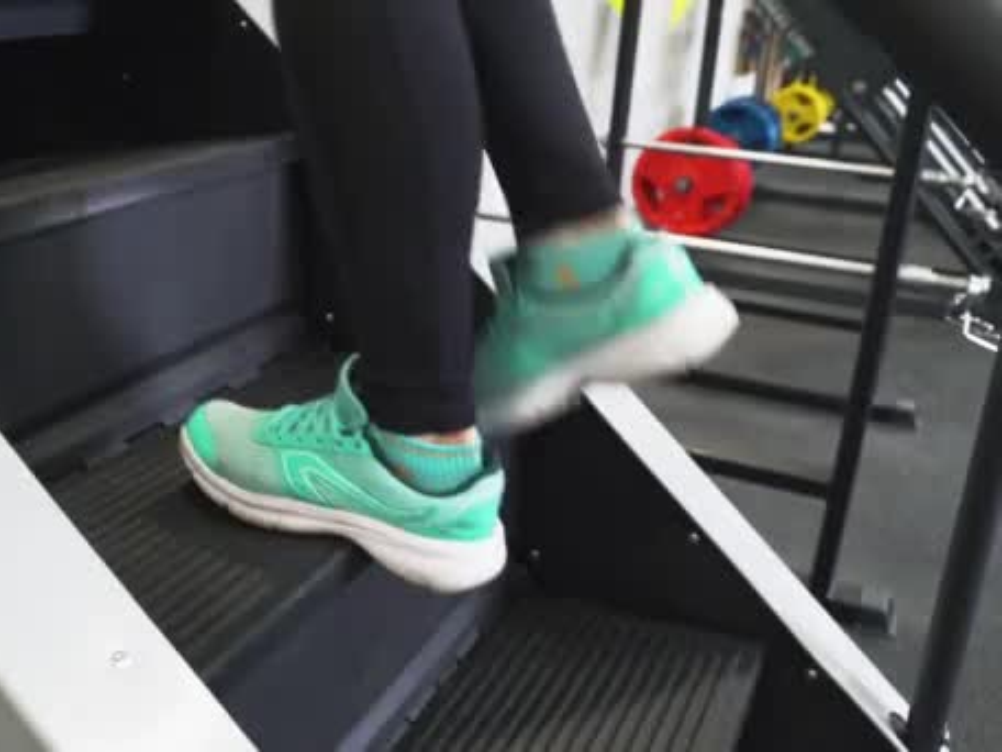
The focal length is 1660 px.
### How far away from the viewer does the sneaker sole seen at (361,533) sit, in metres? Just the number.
1.25

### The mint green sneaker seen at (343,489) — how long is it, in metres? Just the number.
0.26

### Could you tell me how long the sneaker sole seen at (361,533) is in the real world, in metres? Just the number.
0.24

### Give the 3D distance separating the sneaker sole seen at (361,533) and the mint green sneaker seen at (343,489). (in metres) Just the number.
0.04

